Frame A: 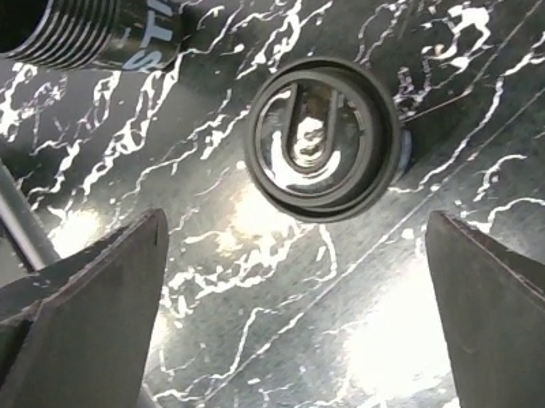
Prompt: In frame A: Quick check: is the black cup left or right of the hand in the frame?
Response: left

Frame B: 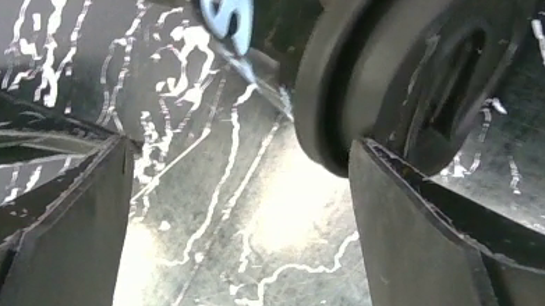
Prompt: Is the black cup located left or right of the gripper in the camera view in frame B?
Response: right

